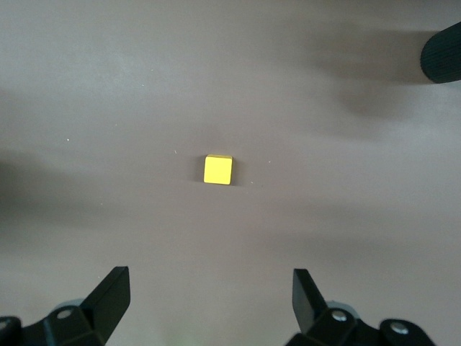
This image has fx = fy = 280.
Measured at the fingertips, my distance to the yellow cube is 372 mm.
